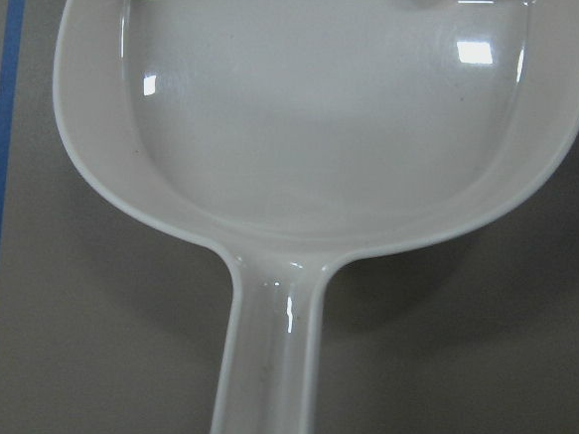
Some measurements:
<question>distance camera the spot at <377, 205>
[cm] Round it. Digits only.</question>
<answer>22</answer>
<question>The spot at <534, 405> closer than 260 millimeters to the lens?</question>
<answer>Yep</answer>
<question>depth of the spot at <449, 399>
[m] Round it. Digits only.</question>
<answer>0.21</answer>
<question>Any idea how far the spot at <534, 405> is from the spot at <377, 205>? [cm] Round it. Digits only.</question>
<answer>11</answer>
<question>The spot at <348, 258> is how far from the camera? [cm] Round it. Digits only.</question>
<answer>19</answer>
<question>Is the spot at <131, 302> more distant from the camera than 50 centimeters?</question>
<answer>Nope</answer>
